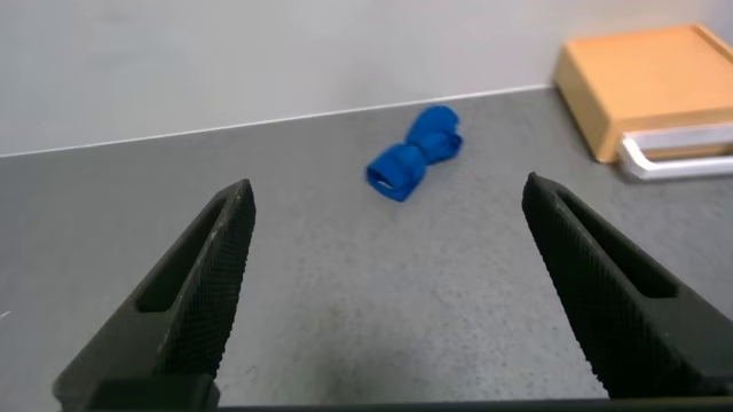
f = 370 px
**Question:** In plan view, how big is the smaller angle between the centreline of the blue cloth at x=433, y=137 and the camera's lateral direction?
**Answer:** Approximately 39°

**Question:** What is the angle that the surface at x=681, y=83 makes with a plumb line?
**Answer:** Approximately 89°

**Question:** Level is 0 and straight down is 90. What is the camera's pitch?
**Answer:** Approximately 48°

